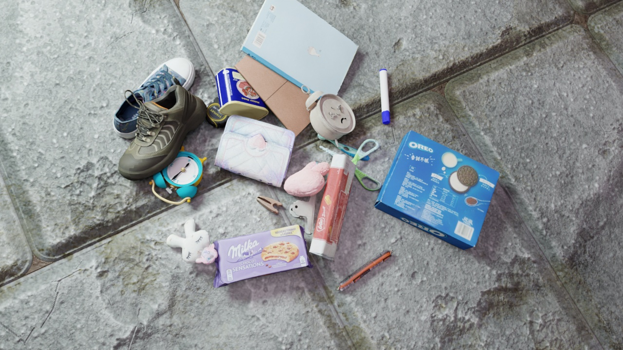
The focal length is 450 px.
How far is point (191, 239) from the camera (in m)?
0.908
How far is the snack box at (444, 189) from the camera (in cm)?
103.3
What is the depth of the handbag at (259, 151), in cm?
99.8
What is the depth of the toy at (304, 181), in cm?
98.7
